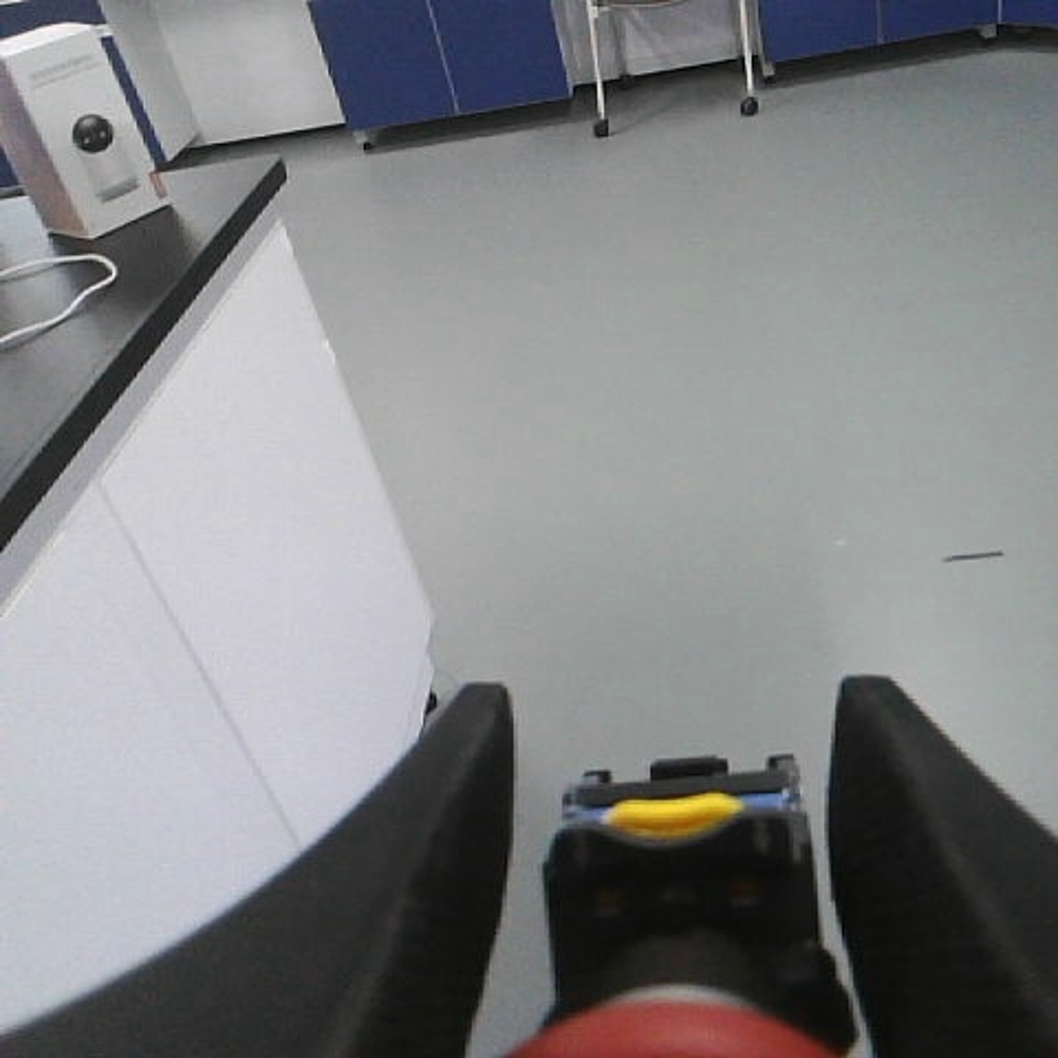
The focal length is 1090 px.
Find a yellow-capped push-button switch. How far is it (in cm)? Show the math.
Position in the image: (677, 816)
Opposite edges: (607, 823), (741, 809)
Size in the image = sqrt((741 - 607)^2 + (823 - 809)^2) = 135 px
True size: about 1.4 cm
Distance = focal length * true size / size in the image = 1090 * 1.4 / 135 = 11.3 cm
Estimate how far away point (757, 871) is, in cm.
11.1
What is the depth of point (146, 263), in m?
1.02
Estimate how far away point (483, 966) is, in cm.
10.3
